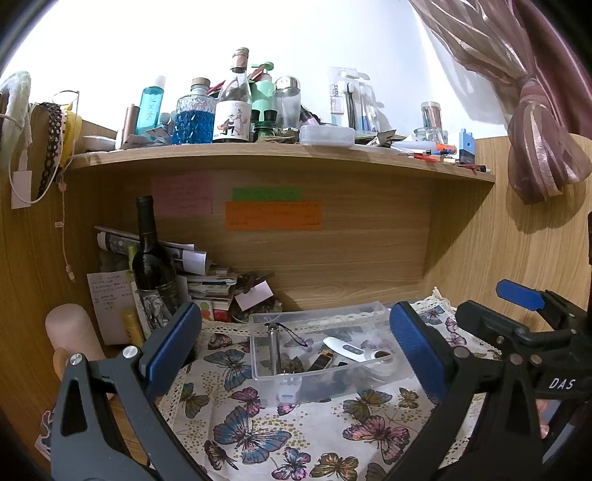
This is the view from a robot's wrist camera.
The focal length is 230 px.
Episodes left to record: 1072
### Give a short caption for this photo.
Robot gripper facing a cluttered wooden corner shelf

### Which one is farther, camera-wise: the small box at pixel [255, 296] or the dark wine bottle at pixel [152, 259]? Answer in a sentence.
Of the small box at pixel [255, 296] and the dark wine bottle at pixel [152, 259], the more remote from the camera is the small box.

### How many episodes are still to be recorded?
1072 episodes

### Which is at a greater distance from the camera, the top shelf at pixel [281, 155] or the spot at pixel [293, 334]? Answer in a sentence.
Ranking the top shelf at pixel [281, 155] and the spot at pixel [293, 334] by depth, the farther comes out as the spot at pixel [293, 334].

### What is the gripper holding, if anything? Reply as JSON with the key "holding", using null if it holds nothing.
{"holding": null}

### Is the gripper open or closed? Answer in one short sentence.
The gripper is open, with its jaws spread apart.

